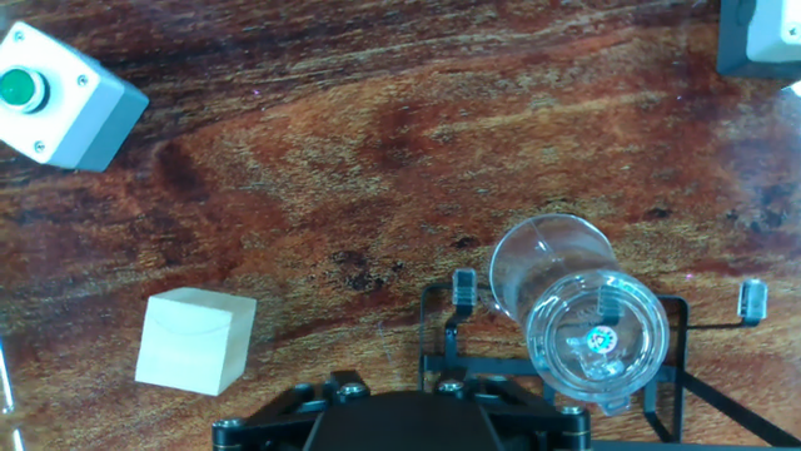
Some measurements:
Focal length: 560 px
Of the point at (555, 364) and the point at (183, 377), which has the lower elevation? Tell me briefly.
It's the point at (183, 377).
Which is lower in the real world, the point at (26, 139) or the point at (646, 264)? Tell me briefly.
It's the point at (646, 264).
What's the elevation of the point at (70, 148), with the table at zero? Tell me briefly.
Its height is 59 millimetres.
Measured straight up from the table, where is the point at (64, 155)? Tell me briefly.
It's 62 millimetres up.
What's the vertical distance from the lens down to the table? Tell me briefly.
The camera is at 442 millimetres.
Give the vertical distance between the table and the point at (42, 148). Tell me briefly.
Its height is 74 millimetres.
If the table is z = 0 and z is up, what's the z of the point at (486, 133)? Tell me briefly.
Its height is 0 millimetres.
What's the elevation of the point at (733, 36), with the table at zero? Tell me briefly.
Its height is 24 millimetres.
